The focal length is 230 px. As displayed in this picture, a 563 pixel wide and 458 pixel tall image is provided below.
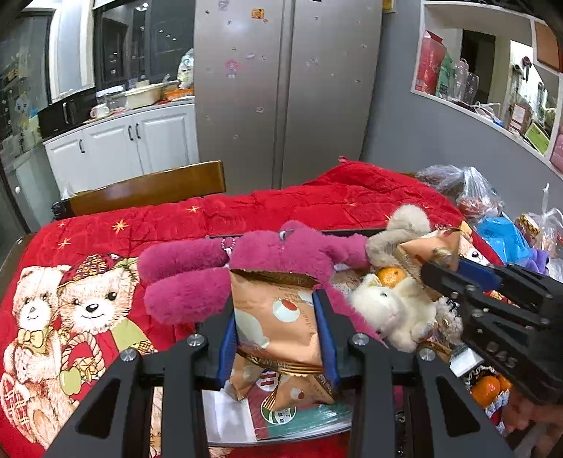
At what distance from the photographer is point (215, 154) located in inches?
41.97

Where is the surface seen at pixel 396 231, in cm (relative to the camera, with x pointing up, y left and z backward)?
(-0.2, -13.1, -23.8)

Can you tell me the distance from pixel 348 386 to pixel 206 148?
1.142m

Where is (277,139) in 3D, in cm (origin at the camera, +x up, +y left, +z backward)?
(45.2, 1.8, -109.3)

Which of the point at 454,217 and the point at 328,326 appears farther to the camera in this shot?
the point at 454,217

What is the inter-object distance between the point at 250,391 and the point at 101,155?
5.729 ft

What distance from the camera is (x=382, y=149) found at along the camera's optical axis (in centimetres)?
110.3

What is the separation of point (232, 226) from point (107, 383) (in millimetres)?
280

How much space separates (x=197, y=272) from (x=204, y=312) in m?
0.032

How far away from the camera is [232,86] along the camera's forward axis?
2.857 feet

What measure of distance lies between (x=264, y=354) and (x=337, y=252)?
4.36 inches

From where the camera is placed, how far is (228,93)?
888 millimetres

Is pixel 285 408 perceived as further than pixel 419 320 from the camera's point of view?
No

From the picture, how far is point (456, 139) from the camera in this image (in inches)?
25.18

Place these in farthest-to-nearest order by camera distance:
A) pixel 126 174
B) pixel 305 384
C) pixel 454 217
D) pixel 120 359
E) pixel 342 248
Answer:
pixel 126 174, pixel 454 217, pixel 342 248, pixel 305 384, pixel 120 359

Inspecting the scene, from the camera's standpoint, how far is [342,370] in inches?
2.65

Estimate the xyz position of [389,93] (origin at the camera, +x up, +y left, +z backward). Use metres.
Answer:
(0.702, -0.556, -0.934)

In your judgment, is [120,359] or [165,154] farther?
[165,154]

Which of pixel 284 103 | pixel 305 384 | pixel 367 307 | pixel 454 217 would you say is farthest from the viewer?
pixel 284 103

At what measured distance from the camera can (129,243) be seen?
0.913 feet

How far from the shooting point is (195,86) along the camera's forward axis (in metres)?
0.824

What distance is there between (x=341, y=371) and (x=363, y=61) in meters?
1.265

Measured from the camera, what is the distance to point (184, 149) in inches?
54.25
